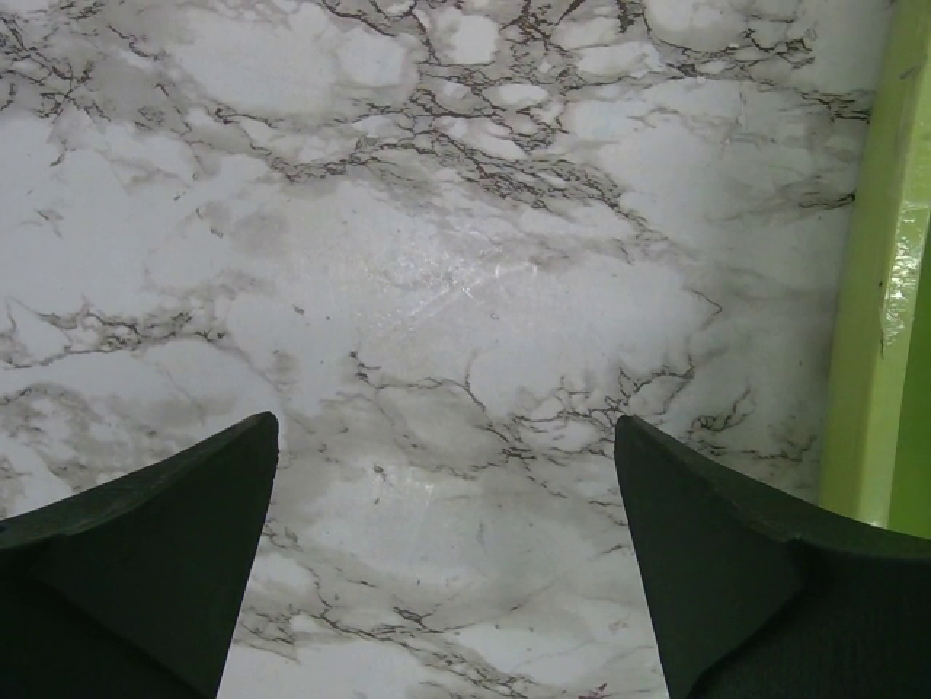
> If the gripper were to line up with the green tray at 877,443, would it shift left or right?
right
